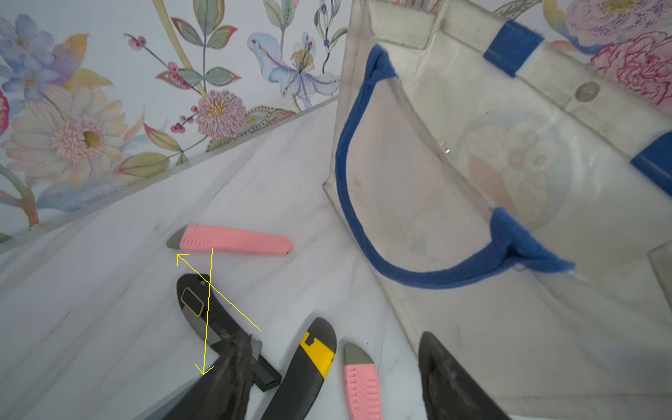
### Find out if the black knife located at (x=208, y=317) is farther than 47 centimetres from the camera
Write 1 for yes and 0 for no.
0

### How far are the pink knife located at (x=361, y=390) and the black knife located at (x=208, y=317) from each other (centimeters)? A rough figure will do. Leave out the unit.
18

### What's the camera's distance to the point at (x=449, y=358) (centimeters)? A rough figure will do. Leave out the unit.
8

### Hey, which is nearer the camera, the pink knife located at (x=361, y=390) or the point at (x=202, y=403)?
point at (x=202, y=403)

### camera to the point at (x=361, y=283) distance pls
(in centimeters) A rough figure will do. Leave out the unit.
32

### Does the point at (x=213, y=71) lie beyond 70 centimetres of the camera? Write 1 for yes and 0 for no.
0

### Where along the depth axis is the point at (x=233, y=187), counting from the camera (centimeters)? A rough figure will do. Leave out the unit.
39

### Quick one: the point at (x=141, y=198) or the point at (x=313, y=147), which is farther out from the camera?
point at (x=313, y=147)

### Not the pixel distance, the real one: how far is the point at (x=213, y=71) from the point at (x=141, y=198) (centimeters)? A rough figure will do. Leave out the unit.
21

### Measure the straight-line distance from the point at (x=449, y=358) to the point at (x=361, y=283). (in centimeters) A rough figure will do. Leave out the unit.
25

